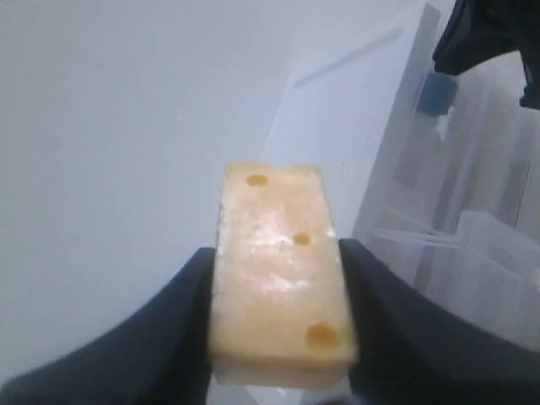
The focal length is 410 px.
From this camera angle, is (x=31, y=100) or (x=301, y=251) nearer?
(x=301, y=251)

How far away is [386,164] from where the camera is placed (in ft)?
1.099

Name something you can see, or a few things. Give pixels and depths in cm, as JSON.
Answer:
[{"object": "sponge", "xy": [283, 278], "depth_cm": 10.5}]

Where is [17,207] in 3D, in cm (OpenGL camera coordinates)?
(-25.5, -2.4, -42.7)

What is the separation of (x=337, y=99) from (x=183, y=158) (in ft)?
0.653

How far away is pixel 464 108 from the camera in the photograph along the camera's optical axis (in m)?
0.382

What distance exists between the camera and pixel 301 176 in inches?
5.29

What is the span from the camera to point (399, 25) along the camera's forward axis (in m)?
0.374

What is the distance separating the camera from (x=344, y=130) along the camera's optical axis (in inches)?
15.00

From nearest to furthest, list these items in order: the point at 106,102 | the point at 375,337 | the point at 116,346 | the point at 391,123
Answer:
the point at 116,346 → the point at 375,337 → the point at 391,123 → the point at 106,102

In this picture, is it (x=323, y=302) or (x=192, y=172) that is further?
(x=192, y=172)

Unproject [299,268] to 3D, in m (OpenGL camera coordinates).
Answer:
(0.008, -0.022, -0.108)

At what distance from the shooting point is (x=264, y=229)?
0.383 feet

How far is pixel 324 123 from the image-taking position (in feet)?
1.384

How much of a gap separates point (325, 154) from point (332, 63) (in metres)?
0.127

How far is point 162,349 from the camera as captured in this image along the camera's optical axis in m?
0.079

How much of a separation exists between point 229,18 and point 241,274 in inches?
18.52

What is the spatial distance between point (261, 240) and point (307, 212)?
1.8cm
